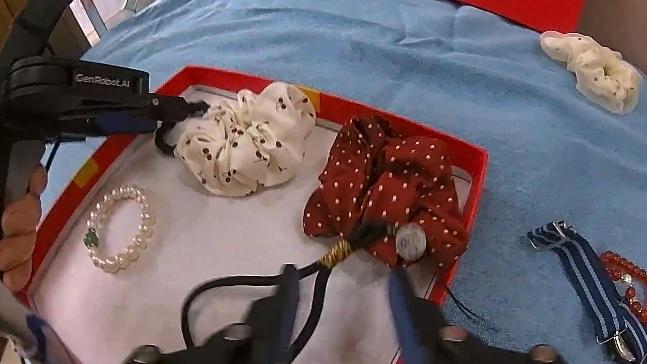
white cherry scrunchie (x, y) ... <247, 143>
red-rimmed box (x, y) ... <479, 168>
camera range to the cream scrunchie at <595, 72> ... 20.8 cm
